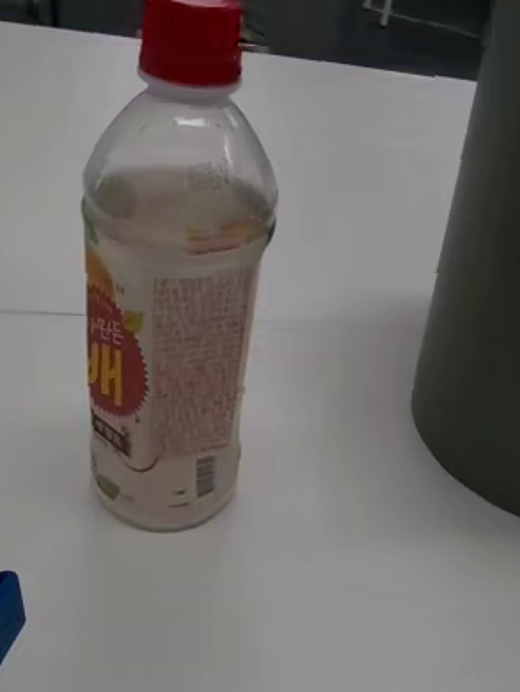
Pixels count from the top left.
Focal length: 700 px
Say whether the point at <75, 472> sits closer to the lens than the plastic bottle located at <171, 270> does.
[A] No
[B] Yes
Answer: A
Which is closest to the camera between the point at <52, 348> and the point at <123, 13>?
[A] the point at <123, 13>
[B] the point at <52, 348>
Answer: B
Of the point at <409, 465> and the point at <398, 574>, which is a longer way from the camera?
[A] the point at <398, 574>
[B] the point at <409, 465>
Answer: B
